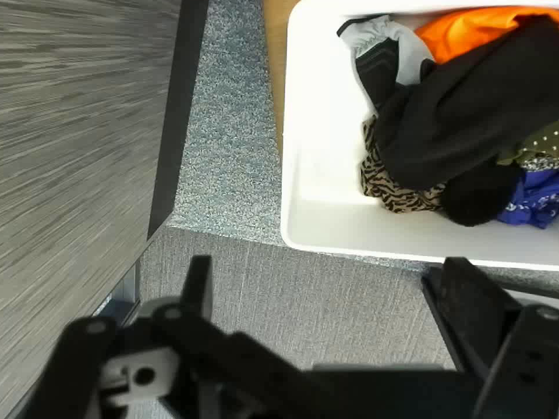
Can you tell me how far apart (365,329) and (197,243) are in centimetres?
73.2

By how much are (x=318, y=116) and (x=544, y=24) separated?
0.283 metres

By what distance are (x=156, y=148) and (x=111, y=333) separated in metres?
1.030

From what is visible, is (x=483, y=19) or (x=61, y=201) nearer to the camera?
(x=483, y=19)

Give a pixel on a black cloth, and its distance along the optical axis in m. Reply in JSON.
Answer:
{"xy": [484, 107], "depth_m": 0.519}

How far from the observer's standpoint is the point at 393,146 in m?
0.569

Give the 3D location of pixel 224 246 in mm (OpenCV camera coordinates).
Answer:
(-199, 133, 1526)

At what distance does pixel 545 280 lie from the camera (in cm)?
146.4

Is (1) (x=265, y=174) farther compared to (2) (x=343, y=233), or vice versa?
(1) (x=265, y=174)

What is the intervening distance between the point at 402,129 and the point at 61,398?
1.734 ft

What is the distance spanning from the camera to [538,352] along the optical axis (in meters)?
0.096

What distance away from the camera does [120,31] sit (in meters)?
0.702

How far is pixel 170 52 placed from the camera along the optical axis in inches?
39.01

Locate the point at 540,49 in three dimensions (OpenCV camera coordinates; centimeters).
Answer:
(28.9, -17.9, 50.1)

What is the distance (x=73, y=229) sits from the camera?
2.356 feet

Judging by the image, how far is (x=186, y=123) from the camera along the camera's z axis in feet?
4.285

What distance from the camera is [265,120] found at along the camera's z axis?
1326 millimetres

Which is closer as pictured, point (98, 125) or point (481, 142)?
point (481, 142)
